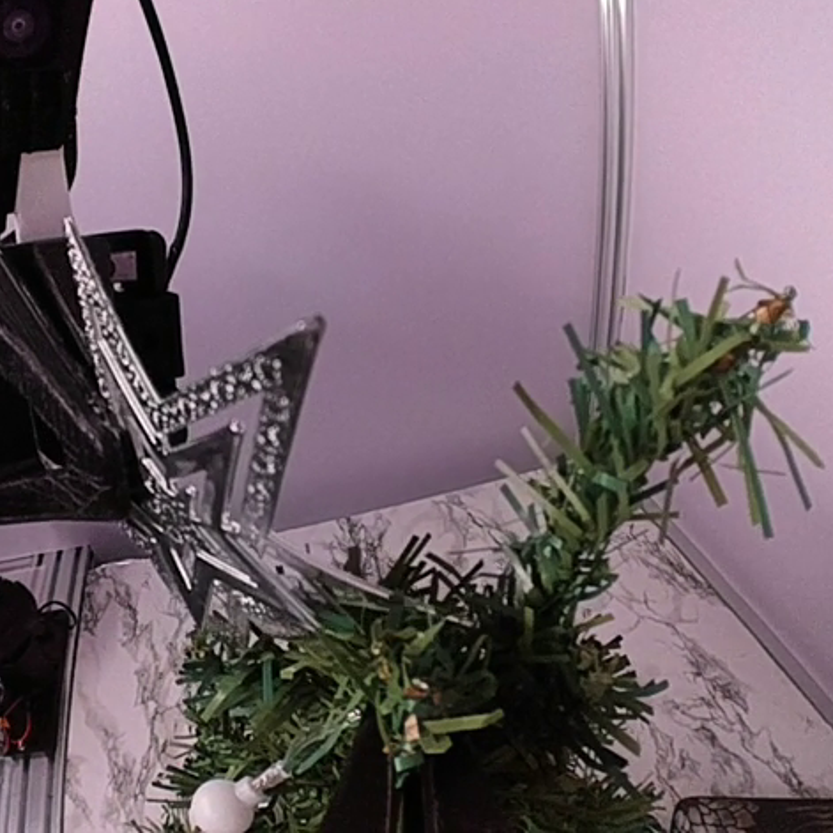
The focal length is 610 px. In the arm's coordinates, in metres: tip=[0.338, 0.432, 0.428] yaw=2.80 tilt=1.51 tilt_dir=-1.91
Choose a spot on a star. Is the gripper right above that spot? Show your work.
Star: at (202, 513)
Spot straight below the gripper: (408, 712)
Error right in the image ≈ -0.028 m
Error up in the image ≈ 0.008 m
Image right, in the arm's axes = (cos(yaw), sin(yaw)) = (cos(2.80), sin(2.80)) = (-0.942, 0.335)
Image up, in the arm's axes = (-sin(yaw), cos(yaw)) = (-0.335, -0.942)
Move = error right · image right + error up · image up = -0.028 · (-0.942, 0.335) + 0.008 · (-0.335, -0.942) = (0.024, -0.017) m
Goal = tip + move = (0.338, 0.432) + (0.024, -0.017) = (0.362, 0.415) m
Length of the move = √(0.024² + (-0.017)²) = 0.029 m
Lined up (within 0.02 m)? 0.029 ≥ 0.02, so no
